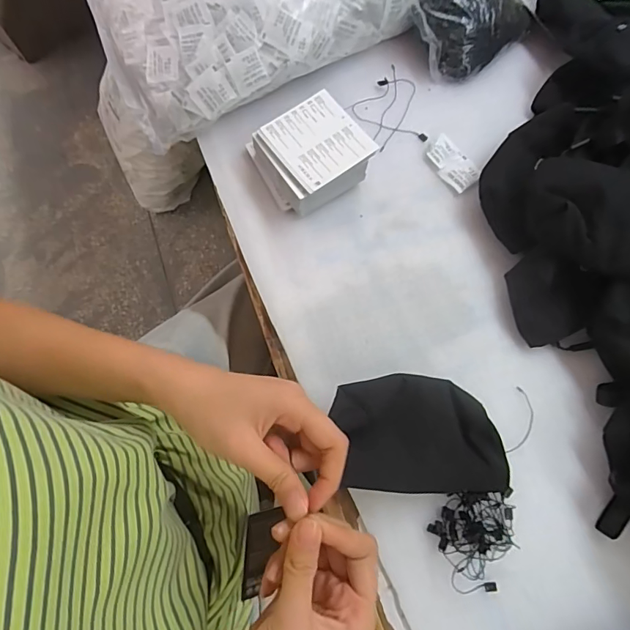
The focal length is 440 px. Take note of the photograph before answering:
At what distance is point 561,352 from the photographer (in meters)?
0.456

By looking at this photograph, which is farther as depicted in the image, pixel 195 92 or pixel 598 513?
pixel 195 92

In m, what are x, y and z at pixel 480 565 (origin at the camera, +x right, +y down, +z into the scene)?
(0.146, 0.222, 0.389)

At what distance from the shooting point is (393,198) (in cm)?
51.5

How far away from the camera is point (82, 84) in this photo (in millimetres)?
1495

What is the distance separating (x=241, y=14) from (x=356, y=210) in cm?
24.9

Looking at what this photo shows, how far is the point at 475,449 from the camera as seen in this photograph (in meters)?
0.393

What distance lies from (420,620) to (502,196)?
41.6 cm

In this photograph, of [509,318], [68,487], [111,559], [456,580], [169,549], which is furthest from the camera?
[509,318]

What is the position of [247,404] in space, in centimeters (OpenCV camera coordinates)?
(-4.1, 5.4, 26.5)

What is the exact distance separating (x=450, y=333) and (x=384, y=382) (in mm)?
115

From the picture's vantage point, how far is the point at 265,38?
0.493 m

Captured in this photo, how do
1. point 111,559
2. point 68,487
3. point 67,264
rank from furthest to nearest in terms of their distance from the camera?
point 67,264
point 111,559
point 68,487

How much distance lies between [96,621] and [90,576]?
0.94 inches

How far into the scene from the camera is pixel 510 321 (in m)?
0.471

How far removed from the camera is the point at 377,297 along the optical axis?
47.7 cm

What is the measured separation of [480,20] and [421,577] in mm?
616

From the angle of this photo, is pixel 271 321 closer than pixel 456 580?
No

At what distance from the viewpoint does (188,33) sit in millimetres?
489

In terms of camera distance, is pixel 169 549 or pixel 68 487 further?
pixel 169 549

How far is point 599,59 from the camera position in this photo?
0.504 metres

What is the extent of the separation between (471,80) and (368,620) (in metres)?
0.591

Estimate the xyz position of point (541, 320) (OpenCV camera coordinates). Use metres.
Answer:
(0.232, 0.006, 0.450)
